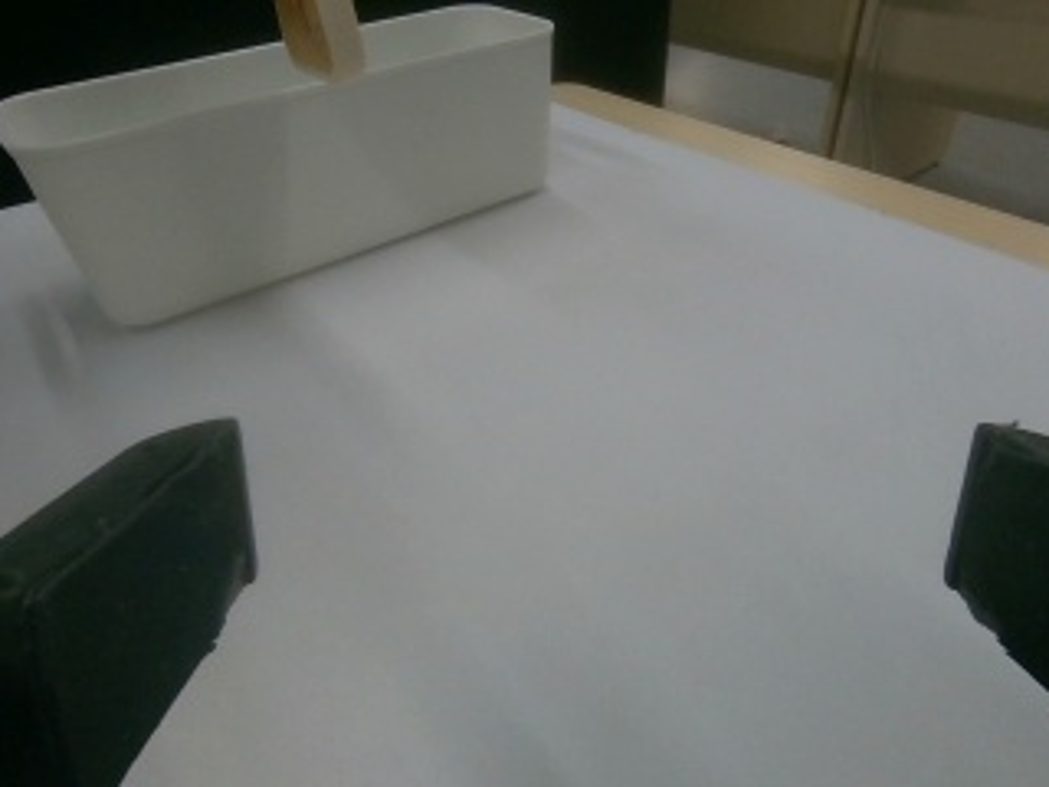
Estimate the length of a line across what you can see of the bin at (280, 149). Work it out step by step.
Actual span ≈ 26.3 cm
Opposite edges: (51, 222), (551, 44)
Span in the image = √((551 − 51)² + (222 − 44)²) = 531 px
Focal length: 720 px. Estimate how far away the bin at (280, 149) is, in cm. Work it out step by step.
Distance = focal length × actual span / span in the image = 720 × 26.3 / 531 = 35.7 cm
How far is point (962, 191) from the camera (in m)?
1.93
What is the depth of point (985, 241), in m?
0.41
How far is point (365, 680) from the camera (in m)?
0.20
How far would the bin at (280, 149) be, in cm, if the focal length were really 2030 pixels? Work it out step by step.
Distance = focal length × actual span / span in the image = 2030 × 26.3 / 531 = 100.5 cm
